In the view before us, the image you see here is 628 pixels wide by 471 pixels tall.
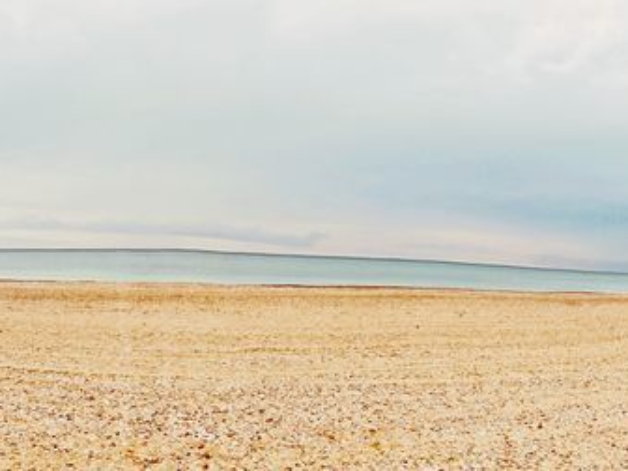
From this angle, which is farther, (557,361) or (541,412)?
(557,361)

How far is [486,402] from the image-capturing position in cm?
1427

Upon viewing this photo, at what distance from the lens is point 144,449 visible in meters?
11.4

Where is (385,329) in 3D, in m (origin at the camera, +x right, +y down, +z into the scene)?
(2.14, 2.65, 25.99)

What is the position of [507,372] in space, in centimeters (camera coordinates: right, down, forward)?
(379, 264, 1756)

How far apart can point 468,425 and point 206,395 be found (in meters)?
4.59

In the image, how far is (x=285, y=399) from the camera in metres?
14.7

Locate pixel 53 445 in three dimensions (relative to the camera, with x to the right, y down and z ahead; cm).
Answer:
(-304, 252, 1153)

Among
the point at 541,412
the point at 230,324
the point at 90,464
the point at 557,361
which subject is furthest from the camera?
the point at 230,324

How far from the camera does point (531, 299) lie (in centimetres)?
3963

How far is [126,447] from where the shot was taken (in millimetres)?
11468

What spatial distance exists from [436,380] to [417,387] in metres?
0.97

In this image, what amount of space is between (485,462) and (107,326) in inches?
694

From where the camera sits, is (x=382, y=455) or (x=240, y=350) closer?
(x=382, y=455)

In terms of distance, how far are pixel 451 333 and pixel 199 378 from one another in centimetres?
1006

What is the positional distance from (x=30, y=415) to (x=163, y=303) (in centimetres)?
2025

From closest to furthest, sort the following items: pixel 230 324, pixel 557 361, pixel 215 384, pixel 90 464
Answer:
pixel 90 464, pixel 215 384, pixel 557 361, pixel 230 324

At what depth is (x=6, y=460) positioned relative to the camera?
10791 mm

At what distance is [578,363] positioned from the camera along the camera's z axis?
1906 cm

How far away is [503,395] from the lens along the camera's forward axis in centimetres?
1496

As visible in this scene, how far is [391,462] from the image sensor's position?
1067cm

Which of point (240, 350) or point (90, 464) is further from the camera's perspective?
point (240, 350)

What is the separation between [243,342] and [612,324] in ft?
42.7
